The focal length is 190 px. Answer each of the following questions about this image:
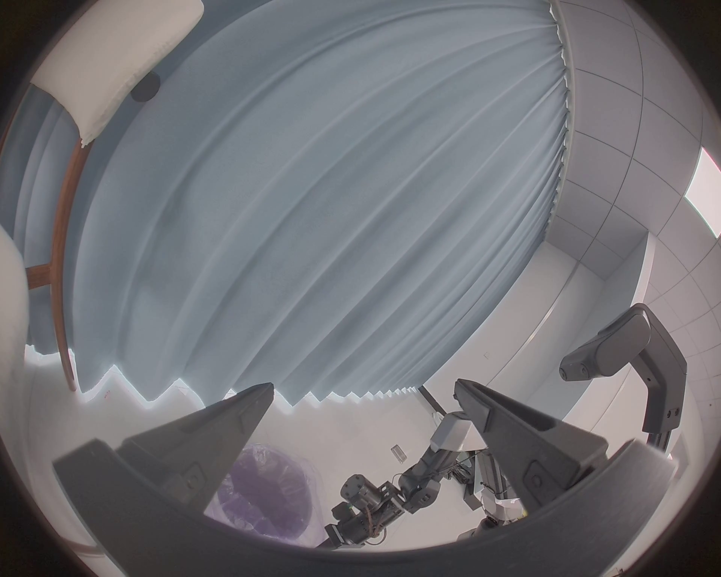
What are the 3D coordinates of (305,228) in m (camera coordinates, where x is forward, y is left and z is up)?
(0.405, 0.121, 0.132)

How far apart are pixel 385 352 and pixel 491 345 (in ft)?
5.83

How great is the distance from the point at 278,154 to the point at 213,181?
0.394 feet

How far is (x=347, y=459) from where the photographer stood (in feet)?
2.33

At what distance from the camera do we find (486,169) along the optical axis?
58.2 cm

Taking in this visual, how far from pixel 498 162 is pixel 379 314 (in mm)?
766

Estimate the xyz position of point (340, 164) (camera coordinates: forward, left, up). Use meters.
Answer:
(0.382, 0.046, 0.274)

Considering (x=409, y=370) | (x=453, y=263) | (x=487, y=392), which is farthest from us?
(x=409, y=370)

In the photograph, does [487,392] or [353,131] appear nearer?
[487,392]

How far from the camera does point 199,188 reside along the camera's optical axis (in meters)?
0.25

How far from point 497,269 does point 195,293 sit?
1635 mm

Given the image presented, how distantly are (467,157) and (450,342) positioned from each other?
155.3cm

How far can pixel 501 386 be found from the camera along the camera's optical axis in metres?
1.76

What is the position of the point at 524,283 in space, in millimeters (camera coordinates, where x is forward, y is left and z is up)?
(1979, -2031, 69)

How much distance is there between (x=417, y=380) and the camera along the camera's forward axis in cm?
191.6

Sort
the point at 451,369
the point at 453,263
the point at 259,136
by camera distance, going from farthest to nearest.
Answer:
the point at 451,369
the point at 453,263
the point at 259,136

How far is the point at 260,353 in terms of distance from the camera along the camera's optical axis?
57.4 cm

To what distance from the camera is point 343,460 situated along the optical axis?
27.32 inches

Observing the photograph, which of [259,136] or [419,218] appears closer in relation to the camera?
[259,136]

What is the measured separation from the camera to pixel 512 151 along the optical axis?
1.862 feet

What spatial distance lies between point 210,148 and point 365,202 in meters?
0.32

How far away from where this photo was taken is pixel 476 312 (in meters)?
1.61

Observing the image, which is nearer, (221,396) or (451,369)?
(221,396)
